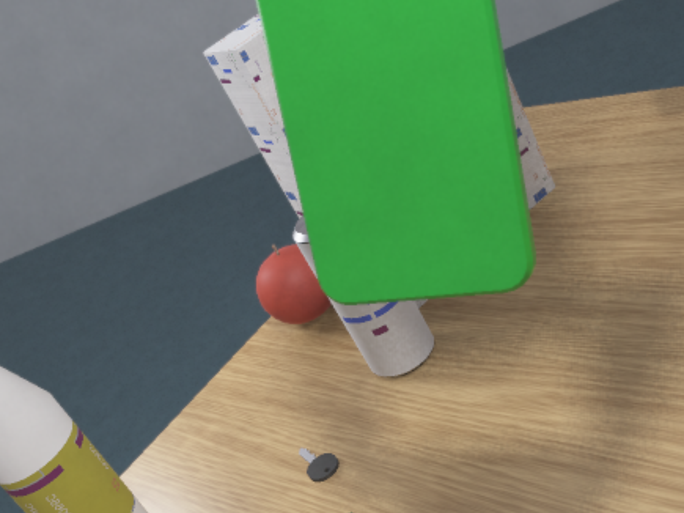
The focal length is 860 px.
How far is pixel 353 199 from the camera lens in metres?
0.267

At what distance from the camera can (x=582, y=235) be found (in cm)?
67.4

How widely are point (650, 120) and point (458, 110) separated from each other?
581 millimetres

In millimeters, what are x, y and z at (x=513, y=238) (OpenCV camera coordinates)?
(49, -5, 251)

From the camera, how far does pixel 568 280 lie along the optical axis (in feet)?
2.081

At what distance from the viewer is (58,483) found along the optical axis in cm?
53.2

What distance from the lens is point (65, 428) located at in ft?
1.773

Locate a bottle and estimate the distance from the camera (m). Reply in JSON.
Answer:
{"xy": [40, 457], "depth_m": 0.523}

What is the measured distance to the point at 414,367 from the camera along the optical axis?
0.624m

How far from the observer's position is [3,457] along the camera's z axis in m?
0.515

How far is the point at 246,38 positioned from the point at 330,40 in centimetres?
34.6

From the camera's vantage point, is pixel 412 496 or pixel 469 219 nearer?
pixel 469 219

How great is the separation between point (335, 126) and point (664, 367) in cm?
34.0

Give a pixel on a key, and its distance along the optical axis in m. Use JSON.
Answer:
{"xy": [319, 465], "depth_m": 0.586}

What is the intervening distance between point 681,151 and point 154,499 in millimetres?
499

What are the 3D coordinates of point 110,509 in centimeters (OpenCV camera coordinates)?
(-15.3, 16.8, 55.8)

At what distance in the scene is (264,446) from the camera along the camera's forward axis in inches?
25.10
